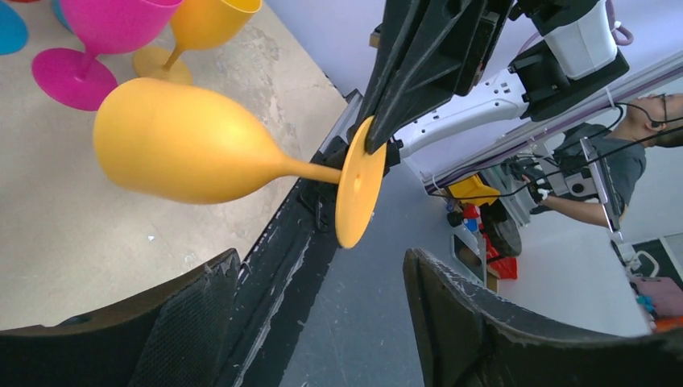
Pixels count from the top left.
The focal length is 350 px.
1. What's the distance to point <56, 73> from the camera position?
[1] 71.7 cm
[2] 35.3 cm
[2]
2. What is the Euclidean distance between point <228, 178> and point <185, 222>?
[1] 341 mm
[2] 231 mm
[2]
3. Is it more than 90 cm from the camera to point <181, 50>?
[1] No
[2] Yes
[1]
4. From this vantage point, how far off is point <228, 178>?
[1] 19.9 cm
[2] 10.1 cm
[1]
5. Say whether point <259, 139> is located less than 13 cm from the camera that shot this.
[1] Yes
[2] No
[2]
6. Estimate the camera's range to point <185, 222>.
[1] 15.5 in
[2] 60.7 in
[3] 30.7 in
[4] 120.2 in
[1]
